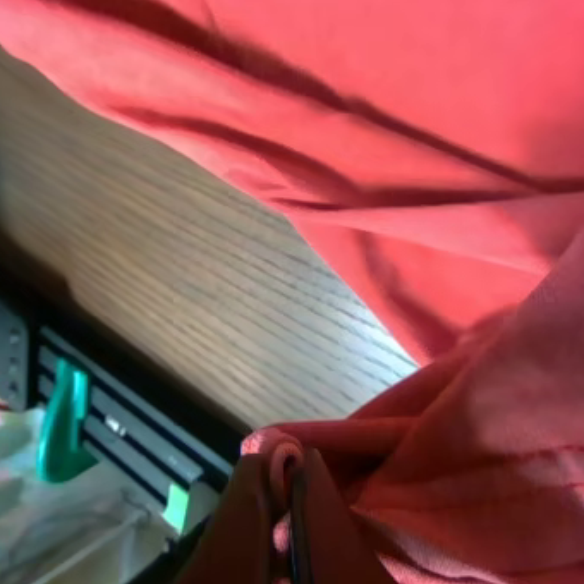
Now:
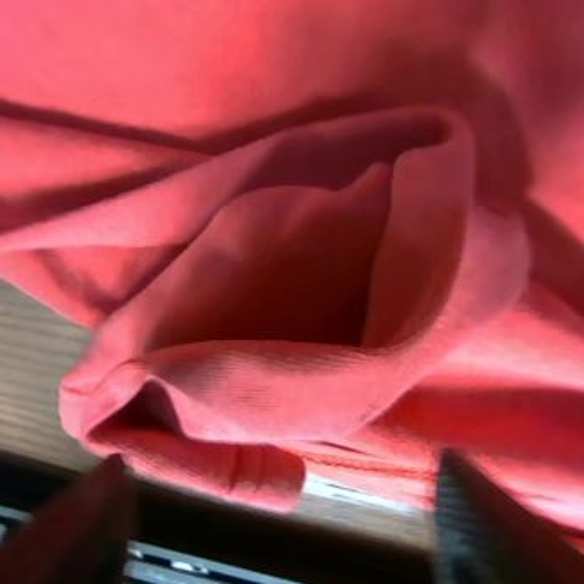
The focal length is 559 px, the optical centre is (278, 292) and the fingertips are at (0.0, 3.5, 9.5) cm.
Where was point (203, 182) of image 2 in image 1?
[540, 214]
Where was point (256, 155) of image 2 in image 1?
out of view
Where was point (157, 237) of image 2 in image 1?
[477, 251]
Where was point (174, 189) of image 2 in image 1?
[510, 213]
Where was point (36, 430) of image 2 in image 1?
[264, 399]
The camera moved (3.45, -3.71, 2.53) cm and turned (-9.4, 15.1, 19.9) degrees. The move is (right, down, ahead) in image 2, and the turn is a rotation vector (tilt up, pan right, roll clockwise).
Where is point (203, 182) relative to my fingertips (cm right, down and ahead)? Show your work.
In image 1: (540, 214)
Lens distortion: small
With the camera's turn undone = (540, 214) rotated by (9.4, -15.1, -19.9) degrees = (332, 70)
Shift in x = 332 - 203 = 129 px
Pixels from centre = 332 - 278 = 54 px
Depth = (focal length * move right - pixels from centre * move ahead) / shift = (559 * 3.45 - 54 * 2.53) / 129 = (1928.55 - 136.62) / 129 = 1791.93 / 129 = 13.9 cm
Right of the camera = (x - centre x) * depth / focal length = (203 - 278) * 13.9 / 559 = -1.9 cm
Down from the camera = (y - centre y) * depth / focal length = (182 - 292) * 13.9 / 559 = -2.7 cm
Offset = (right, down, depth) - fingertips = (-1.9, -2.7, 13.9) - (0.0, 3.5, 9.5) = (-1.9, -6.2, 4.4) cm
If I closed now, would that point be between the fingertips? no
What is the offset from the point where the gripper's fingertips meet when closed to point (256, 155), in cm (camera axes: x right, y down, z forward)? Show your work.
In image 1: out of view, so can't triangulate
Depth ~ 12.8 cm
Right of the camera = (x - centre x) * depth / focal length = (256 - 278) * 12.8 / 559 = -0.5 cm
Down from the camera = (y - centre y) * depth / focal length = (155 - 292) * 12.8 / 559 = -3.1 cm
Offset = (right, down, depth) - fingertips = (-0.5, -3.1, 12.8) - (0.0, 3.5, 9.5) = (-0.5, -6.6, 3.3) cm
If I closed now, would that point be between the fingertips? no
